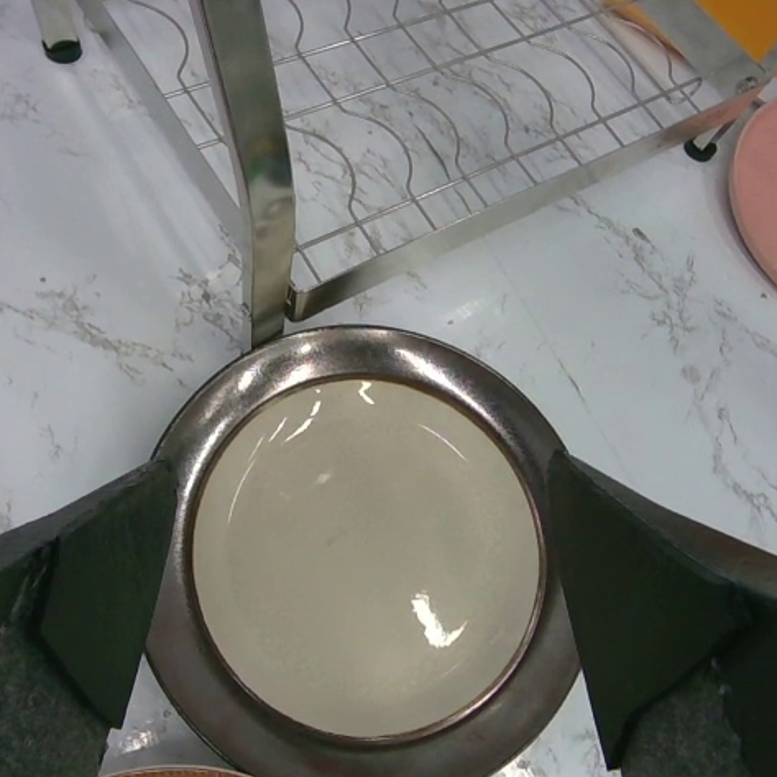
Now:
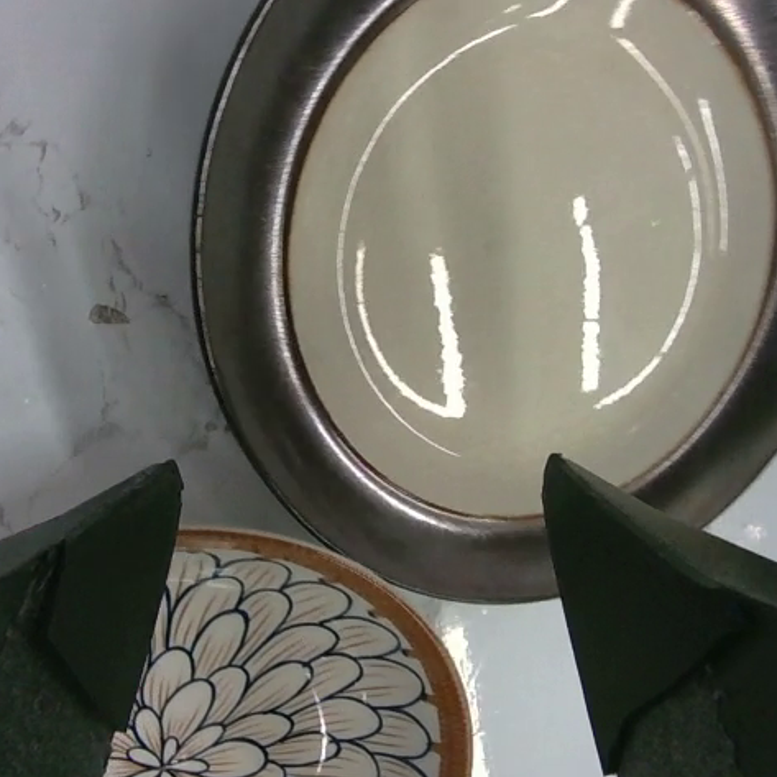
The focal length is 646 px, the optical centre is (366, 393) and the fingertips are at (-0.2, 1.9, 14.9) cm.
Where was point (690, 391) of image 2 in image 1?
[503, 637]
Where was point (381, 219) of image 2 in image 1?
[249, 527]
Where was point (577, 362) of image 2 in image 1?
[412, 619]
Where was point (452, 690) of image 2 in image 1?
out of view
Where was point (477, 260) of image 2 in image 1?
[321, 550]
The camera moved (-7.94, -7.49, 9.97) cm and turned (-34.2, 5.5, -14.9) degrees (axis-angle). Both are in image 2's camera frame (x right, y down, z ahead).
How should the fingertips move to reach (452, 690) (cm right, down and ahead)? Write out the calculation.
Match in image 1: out of view, so can't triangulate
Depth by eye ≈ 21.1 cm
Right of the camera = (x - centre x) · depth / focal length = (452 - 366) · 21.1 / 646 = 2.8 cm
Down from the camera = (y - centre y) · depth / focal length = (690 - 393) · 21.1 / 646 = 9.7 cm
Offset = (right, down, depth) - fingertips = (2.8, 9.7, 21.1) - (-0.2, 1.9, 14.9) = (3.0, 7.8, 6.2) cm
Would the fingertips close on that exact spot? no
